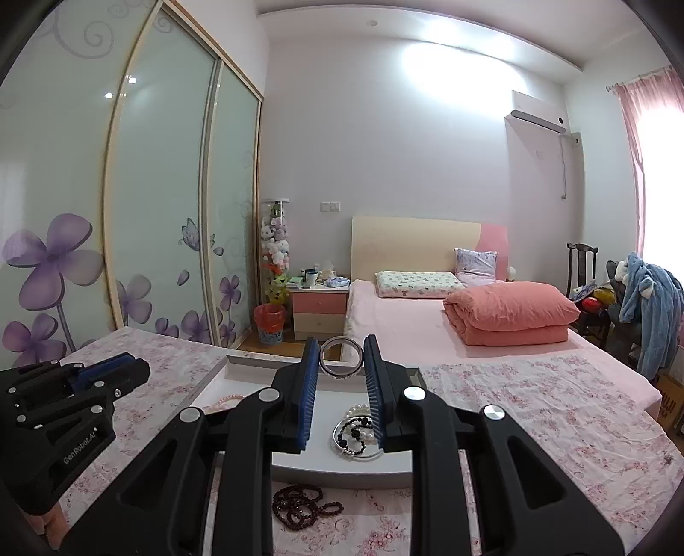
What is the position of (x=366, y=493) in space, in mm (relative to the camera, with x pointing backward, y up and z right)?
(-197, -215, 24)

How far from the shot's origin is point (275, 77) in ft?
6.63

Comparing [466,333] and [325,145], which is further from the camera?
[325,145]

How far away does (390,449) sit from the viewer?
0.212 ft

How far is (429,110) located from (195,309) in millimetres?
2514

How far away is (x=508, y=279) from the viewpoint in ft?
6.90

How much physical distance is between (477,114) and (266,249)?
238.4cm

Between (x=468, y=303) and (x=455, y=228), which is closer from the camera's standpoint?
(x=468, y=303)

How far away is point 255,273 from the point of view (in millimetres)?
2316

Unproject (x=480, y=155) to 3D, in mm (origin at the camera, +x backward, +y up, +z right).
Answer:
(-2044, 1144, 1308)

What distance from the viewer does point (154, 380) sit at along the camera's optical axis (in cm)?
34.7

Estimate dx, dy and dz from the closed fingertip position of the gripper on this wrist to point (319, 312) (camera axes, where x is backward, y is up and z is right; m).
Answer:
(-1.933, -0.240, -0.171)

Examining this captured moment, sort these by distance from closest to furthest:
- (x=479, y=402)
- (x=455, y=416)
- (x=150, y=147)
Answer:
(x=455, y=416)
(x=479, y=402)
(x=150, y=147)

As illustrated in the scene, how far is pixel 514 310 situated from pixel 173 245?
176.0cm

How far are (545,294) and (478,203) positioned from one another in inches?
52.29

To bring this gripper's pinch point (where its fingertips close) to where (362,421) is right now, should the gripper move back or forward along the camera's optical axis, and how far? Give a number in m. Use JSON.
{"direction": "forward", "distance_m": 0.172}

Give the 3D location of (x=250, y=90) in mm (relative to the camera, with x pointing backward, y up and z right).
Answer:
(-1786, 1645, -798)

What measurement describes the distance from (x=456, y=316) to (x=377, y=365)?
144.0 centimetres

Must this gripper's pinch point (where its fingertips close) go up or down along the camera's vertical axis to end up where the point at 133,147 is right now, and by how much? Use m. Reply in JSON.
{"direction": "up", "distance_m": 0.616}

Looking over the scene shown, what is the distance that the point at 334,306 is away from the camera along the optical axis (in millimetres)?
2040

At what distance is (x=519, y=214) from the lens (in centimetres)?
211.1

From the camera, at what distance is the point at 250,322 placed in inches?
87.84

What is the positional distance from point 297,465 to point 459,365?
13.66 inches

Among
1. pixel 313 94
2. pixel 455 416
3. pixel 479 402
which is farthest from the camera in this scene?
pixel 313 94

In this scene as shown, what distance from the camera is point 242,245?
2.06 m

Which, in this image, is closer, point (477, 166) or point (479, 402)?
point (479, 402)

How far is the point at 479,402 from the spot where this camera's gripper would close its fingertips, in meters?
0.33
